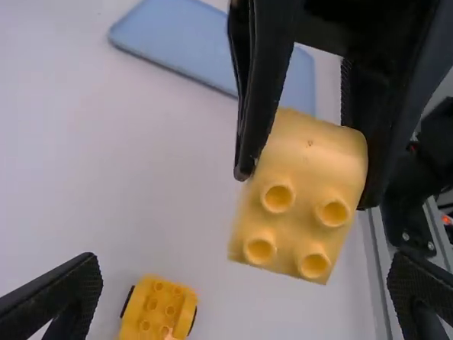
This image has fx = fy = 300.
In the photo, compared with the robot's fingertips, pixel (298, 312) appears lower.
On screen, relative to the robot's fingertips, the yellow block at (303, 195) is higher.
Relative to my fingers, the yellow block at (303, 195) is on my right.
